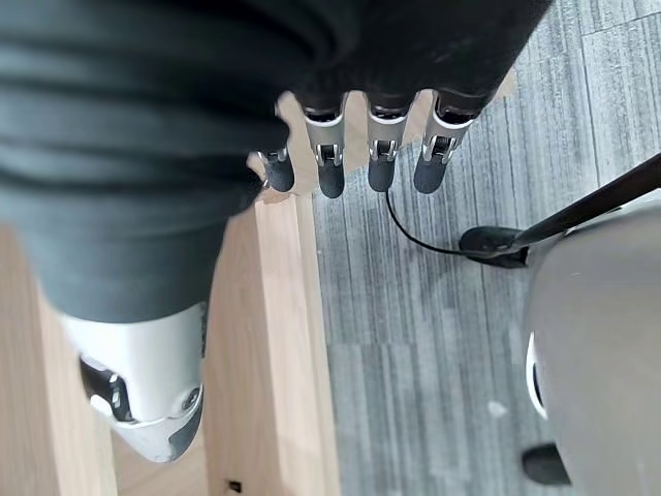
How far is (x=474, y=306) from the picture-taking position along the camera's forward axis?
1.964 feet

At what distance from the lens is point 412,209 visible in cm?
65.1

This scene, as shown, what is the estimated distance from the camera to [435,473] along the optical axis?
2.081 feet

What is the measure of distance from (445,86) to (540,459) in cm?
68.6

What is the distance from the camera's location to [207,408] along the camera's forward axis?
2.708 ft

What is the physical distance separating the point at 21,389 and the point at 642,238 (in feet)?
2.274

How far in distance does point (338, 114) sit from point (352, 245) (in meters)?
0.593

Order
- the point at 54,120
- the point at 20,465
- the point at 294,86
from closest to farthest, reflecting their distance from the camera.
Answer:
1. the point at 54,120
2. the point at 294,86
3. the point at 20,465

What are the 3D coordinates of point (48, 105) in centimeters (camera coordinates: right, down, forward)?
(-2.8, -1.6, 3.4)

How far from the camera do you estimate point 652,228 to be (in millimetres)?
91

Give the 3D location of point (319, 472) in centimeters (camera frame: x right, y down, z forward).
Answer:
(1.4, 43.8, 69.0)

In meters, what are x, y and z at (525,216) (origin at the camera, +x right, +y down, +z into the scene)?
(0.361, -0.079, 0.561)

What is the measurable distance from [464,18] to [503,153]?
619mm

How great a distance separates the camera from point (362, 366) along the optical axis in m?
0.710

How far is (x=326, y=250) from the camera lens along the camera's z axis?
0.752 metres

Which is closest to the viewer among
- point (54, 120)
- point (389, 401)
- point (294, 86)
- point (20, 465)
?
point (54, 120)

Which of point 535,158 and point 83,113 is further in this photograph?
point 535,158

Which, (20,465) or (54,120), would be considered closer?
(54,120)

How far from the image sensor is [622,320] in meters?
0.085

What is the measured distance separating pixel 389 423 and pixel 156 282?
2.414 feet

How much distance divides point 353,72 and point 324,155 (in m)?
0.083

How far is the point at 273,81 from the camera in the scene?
0.168 ft
